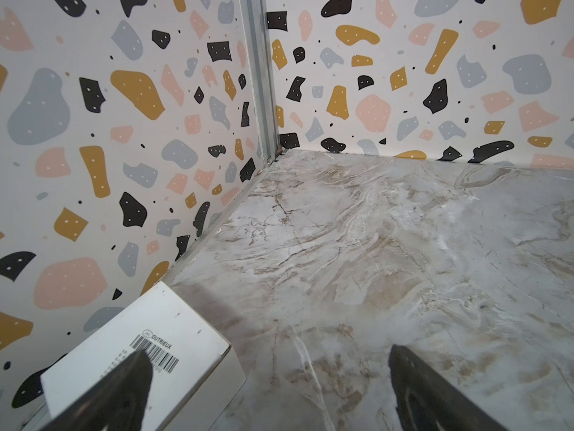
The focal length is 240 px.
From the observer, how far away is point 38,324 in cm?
20.8

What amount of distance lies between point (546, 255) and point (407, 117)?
263mm

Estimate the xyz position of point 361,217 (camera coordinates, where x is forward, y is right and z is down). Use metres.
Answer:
(0.313, 0.092, 0.003)

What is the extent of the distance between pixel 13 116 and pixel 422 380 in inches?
11.99

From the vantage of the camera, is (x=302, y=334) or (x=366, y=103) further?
(x=366, y=103)

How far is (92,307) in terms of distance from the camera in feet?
0.815

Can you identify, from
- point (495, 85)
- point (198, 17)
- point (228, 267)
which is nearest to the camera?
point (228, 267)

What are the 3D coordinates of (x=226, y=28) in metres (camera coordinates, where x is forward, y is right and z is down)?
(0.376, -0.095, -0.268)

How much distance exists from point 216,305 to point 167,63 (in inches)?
10.97

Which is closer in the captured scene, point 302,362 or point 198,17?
point 302,362

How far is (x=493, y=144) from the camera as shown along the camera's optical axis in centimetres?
40.2

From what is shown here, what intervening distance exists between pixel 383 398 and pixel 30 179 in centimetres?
32.1

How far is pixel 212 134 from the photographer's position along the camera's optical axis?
38.4 centimetres

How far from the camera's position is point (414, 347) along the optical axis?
190mm

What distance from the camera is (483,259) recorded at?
9.84 inches

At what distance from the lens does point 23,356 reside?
0.656 ft

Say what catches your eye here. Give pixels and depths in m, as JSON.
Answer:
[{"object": "white box", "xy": [154, 336], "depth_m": 0.157}]

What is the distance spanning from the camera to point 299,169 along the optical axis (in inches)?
16.71
